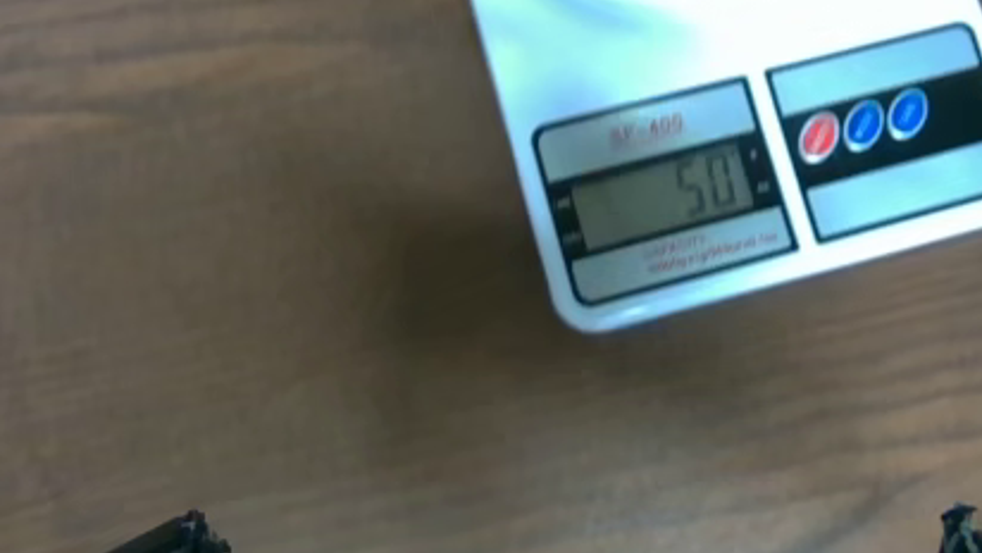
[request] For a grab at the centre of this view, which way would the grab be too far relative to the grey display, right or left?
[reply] left
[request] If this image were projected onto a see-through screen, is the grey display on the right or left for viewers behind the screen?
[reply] left
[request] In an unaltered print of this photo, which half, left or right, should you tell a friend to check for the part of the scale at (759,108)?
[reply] right
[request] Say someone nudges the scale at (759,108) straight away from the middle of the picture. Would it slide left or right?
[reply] right
